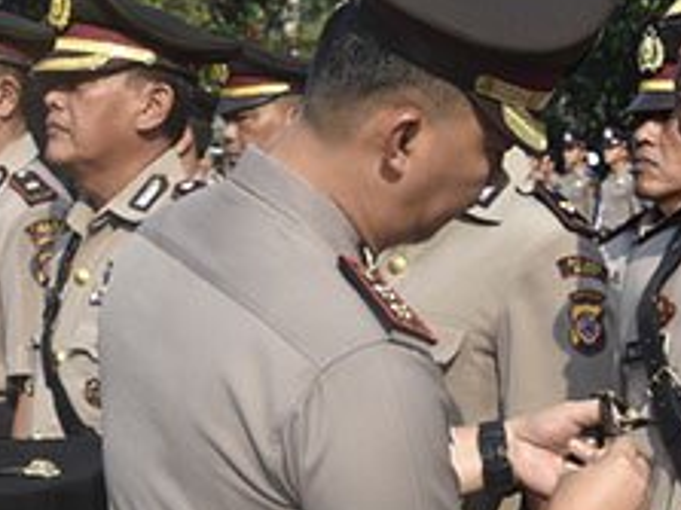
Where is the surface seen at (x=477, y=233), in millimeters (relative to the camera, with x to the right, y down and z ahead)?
(265, -42, 4047)

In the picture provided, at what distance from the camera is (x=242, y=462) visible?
2.30 meters

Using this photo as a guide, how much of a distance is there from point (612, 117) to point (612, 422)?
75.8 ft

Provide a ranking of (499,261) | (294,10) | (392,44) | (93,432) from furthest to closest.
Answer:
(294,10) > (93,432) > (499,261) > (392,44)

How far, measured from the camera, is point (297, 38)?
41439 mm

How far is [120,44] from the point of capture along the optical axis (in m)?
5.55

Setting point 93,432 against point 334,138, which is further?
point 93,432

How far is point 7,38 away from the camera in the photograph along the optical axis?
6.46m

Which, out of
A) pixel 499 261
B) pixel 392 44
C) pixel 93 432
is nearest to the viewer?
pixel 392 44

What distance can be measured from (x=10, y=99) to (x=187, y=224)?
425cm

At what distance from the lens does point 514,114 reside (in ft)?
8.05

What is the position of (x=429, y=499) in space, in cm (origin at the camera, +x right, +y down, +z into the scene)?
(10, 26, 227)

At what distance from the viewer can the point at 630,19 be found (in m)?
22.7

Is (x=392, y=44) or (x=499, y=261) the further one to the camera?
(x=499, y=261)

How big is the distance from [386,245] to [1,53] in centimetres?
419

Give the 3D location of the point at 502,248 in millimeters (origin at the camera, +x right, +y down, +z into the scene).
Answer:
(307, -12, 3981)

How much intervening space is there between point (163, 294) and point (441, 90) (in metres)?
0.40

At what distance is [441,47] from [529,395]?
1588 mm

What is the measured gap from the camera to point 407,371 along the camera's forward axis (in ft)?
7.56

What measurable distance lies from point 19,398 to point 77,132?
3.10 ft

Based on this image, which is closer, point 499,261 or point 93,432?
point 499,261

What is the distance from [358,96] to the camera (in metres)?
2.44
